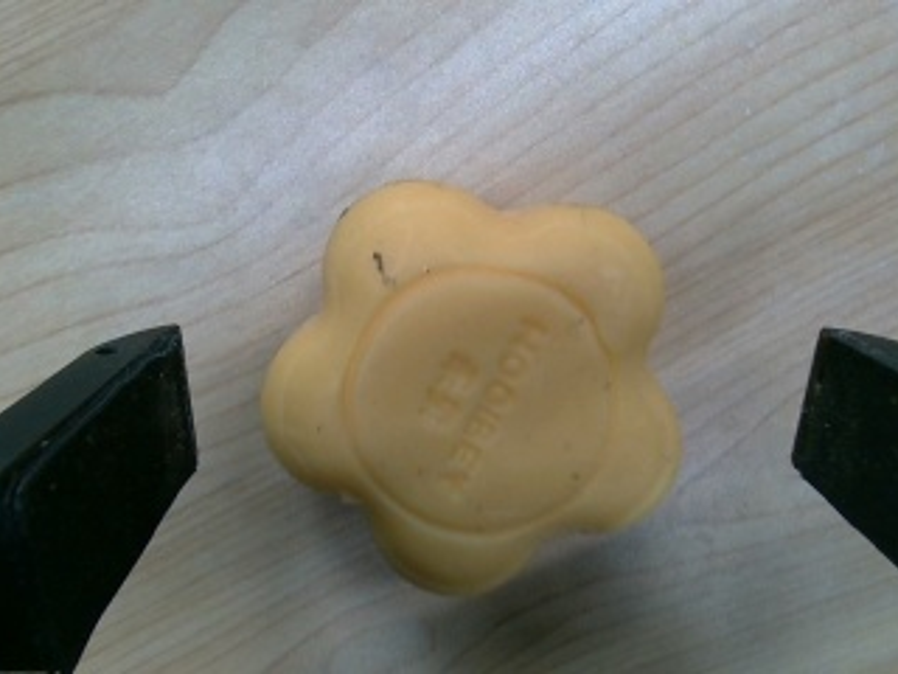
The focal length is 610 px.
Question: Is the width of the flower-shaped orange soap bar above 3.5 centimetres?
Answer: Yes.

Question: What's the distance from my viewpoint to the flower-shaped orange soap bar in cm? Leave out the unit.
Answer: 8.6

